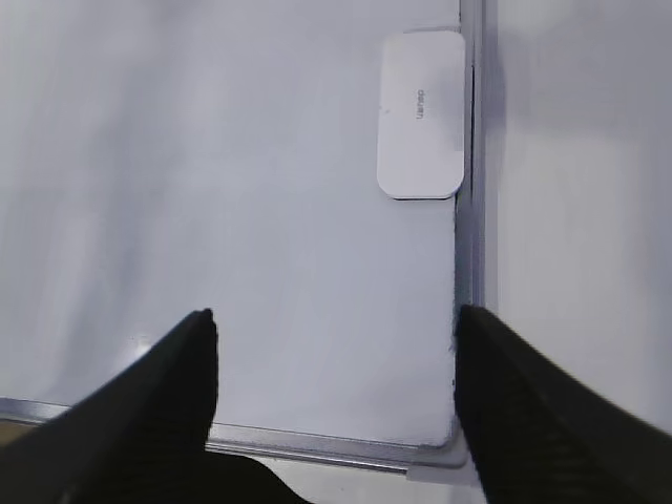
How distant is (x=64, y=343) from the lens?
1.375 ft

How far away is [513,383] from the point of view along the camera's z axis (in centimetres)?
8.7

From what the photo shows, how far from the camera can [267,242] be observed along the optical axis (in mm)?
404

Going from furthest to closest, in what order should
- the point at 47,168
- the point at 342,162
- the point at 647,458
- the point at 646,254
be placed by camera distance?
1. the point at 47,168
2. the point at 342,162
3. the point at 646,254
4. the point at 647,458

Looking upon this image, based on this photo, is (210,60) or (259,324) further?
(210,60)

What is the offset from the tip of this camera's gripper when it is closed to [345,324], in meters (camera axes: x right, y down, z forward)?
(0.007, 0.042, 0.253)

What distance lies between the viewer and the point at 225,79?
1.479ft

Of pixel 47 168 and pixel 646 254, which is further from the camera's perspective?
pixel 47 168

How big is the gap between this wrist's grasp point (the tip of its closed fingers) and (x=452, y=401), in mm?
252

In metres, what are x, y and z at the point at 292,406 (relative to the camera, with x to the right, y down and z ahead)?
(-0.033, 0.124, 0.368)

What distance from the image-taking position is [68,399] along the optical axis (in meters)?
0.406

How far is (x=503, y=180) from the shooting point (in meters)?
0.384

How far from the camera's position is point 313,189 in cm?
40.8

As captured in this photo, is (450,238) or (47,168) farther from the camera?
(47,168)

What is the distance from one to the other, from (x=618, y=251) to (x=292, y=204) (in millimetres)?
237

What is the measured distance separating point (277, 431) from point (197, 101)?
280 millimetres

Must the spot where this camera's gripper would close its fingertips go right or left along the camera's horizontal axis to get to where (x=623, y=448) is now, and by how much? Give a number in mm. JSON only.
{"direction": "right", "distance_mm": 38}

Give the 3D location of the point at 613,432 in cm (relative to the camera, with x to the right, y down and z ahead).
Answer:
(3.8, 2.7, 7.1)

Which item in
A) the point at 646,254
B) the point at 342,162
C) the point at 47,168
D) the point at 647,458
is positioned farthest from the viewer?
the point at 47,168

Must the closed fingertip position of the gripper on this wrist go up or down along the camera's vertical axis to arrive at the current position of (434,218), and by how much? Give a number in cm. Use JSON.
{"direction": "up", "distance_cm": 3.6}

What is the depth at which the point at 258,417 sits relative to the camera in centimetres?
37.1

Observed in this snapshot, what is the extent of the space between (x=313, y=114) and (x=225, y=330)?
186 mm

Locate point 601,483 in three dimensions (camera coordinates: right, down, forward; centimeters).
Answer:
(3.0, 2.9, 6.0)

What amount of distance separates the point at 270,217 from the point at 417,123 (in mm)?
135

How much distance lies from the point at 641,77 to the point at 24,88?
0.537 meters

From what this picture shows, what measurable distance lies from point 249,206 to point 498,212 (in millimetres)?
193

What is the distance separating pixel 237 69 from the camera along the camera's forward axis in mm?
450
